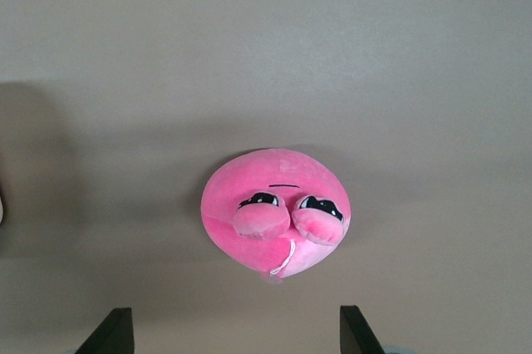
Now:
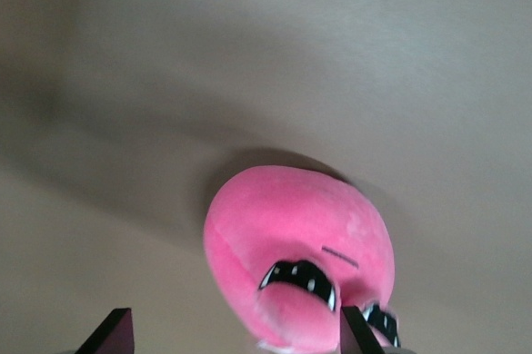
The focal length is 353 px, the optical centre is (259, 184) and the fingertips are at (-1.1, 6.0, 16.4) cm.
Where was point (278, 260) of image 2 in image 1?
[240, 202]
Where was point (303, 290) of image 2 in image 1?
[254, 203]
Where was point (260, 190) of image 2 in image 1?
[220, 177]
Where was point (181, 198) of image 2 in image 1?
[185, 220]
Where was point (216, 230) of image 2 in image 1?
[206, 215]
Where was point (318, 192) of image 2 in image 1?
[255, 159]
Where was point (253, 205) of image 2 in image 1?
[218, 187]
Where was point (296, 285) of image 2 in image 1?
[249, 204]
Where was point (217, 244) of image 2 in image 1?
[211, 224]
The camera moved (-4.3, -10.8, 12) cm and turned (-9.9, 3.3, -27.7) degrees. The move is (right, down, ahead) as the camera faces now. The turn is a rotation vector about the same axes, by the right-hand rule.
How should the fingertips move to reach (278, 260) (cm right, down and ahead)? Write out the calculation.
In image 1: (240, 202)
Lens distortion: small
With the camera's turn undone = (240, 202) rotated by (9.9, -3.3, 27.7) degrees = (228, 127)
Disparity in y = 127 − 260 = -133 px
Pixels from centre = 127 − 184 = -57 px
Depth = (focal length × move down − pixels from centre × move ahead) ÷ disparity = (353 × (-10.8) − (-57) × 12) ÷ (-133) = (-3812.4 − (-684)) ÷ (-133) = -3128.4 ÷ (-133) = 23.5 cm
Right of the camera = (x − centre x) × depth ÷ focal length = (278 − 259) × 23.5 ÷ 353 = 1.3 cm
Down from the camera = (y − centre y) × depth ÷ focal length = (260 − 184) × 23.5 ÷ 353 = 5.1 cm
Offset = (right, down, depth) − fingertips = (1.3, 5.1, 23.5) − (-1.1, 6.0, 16.4) = (2.4, -0.9, 7.1) cm
Would the fingertips close on that exact spot? no
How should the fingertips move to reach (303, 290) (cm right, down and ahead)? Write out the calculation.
In image 1: (254, 203)
Lens distortion: small
With the camera's turn undone = (254, 203) rotated by (9.9, -3.3, 27.7) degrees = (241, 135)
Disparity in y = 135 − 290 = -155 px
Pixels from centre = 135 − 184 = -49 px
Depth = (focal length × move down − pixels from centre × move ahead) ÷ disparity = (353 × (-10.8) − (-49) × 12) ÷ (-155) = (-3812.4 − (-588)) ÷ (-155) = -3224.4 ÷ (-155) = 20.8 cm
Right of the camera = (x − centre x) × depth ÷ focal length = (303 − 259) × 20.8 ÷ 353 = 2.6 cm
Down from the camera = (y − centre y) × depth ÷ focal length = (290 − 184) × 20.8 ÷ 353 = 6.2 cm
Offset = (right, down, depth) − fingertips = (2.6, 6.2, 20.8) − (-1.1, 6.0, 16.4) = (3.7, 0.2, 4.4) cm
Would the fingertips close on that exact spot? no
